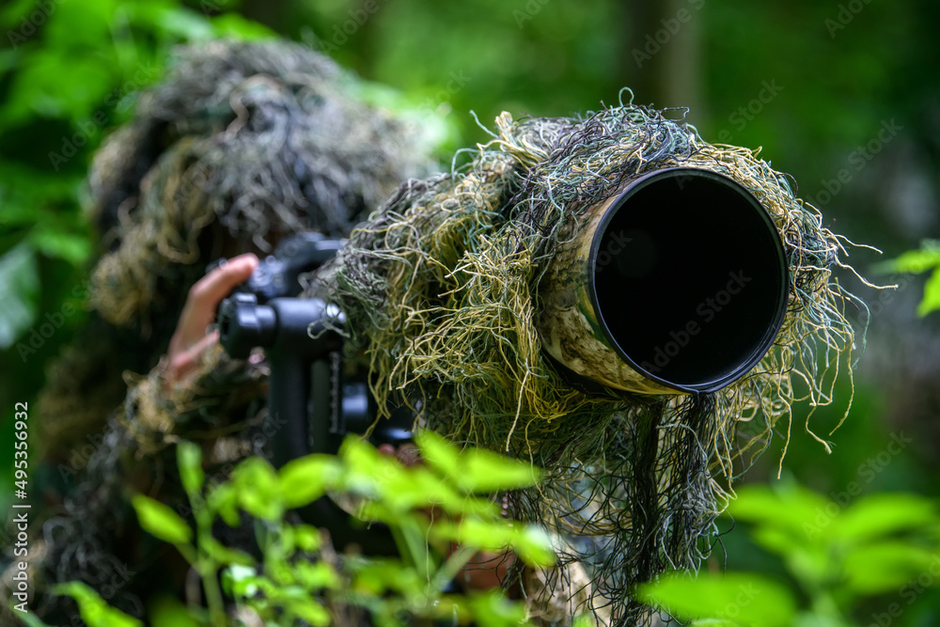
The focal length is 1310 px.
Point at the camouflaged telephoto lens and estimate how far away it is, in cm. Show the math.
Position in the image: (665, 286)
Edges: (541, 337), (778, 239)
Apparent span = sqrt((778 - 541)^2 + (337 - 239)^2) = 256 px
Actual span: about 18.3 cm
Distance = focal length * actual span / apparent span = 1310 * 18.3 / 256 = 93.6 cm
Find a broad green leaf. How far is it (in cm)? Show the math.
Position in the image: (499, 539)
Edges: (433, 525), (553, 549)
Apparent span = sqrt((553 - 433)^2 + (549 - 525)^2) = 122 px
Actual span: about 8.7 cm
Distance = focal length * actual span / apparent span = 1310 * 8.7 / 122 = 93.4 cm
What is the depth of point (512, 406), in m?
0.969
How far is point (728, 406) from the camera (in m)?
0.994
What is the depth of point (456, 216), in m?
1.004
